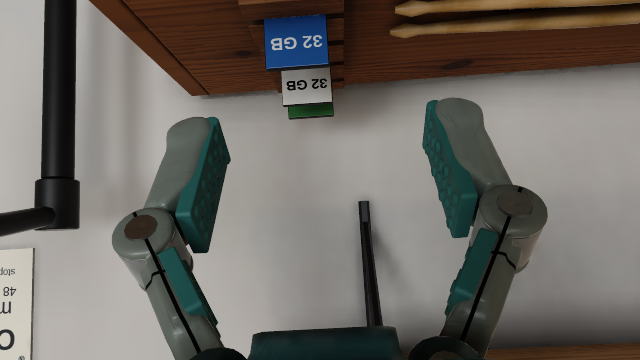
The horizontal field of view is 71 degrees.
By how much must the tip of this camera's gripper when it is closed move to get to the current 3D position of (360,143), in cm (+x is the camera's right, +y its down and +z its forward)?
(3.8, -2.6, 31.5)

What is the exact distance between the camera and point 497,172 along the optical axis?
0.320ft

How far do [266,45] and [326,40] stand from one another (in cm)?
3.4

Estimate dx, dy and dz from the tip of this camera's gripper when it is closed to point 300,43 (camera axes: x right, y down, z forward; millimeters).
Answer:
(-12, -67, 134)

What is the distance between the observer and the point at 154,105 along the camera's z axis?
17.76 inches

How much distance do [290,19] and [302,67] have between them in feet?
0.095

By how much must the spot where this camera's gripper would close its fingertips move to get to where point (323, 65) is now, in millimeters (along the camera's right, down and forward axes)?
(1, -54, 133)

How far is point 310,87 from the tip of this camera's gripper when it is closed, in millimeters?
211

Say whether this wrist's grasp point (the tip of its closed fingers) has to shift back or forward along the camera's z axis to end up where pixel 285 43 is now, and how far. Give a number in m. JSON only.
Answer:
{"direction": "forward", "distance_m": 0.135}

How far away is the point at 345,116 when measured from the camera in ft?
1.441

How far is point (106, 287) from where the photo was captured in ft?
1.413

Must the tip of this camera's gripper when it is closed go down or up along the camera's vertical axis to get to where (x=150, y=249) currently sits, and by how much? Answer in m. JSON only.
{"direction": "down", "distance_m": 0.023}

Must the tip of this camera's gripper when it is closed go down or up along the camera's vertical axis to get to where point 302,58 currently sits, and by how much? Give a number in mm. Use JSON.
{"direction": "up", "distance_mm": 58}

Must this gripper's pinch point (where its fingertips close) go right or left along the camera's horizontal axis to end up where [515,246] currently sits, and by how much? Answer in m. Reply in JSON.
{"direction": "right", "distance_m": 0.037}

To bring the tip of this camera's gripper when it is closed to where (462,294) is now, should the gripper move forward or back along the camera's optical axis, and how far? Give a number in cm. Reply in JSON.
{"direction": "back", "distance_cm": 4.1}

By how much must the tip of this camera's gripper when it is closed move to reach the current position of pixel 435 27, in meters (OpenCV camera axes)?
(0.076, -0.093, 0.183)

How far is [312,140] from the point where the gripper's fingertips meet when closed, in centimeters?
32.0

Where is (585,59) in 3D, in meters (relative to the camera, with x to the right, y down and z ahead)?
(0.234, -0.106, 0.398)

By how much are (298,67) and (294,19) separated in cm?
2.8

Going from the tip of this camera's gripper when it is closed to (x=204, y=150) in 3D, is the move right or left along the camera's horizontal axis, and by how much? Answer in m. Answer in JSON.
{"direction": "left", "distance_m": 0.029}
